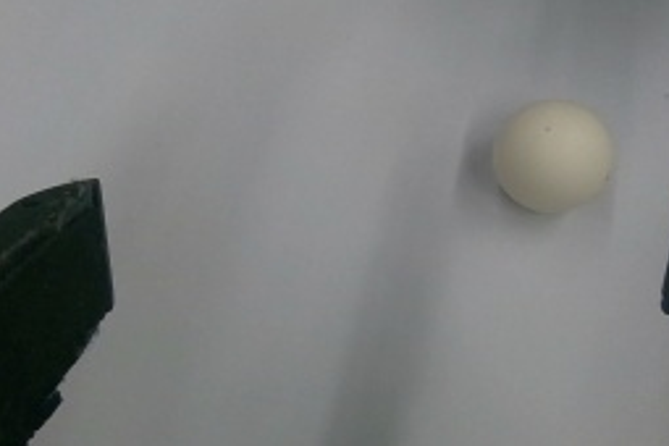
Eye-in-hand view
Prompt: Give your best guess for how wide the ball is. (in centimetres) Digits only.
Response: 3.8

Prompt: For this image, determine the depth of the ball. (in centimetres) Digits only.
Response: 18.3

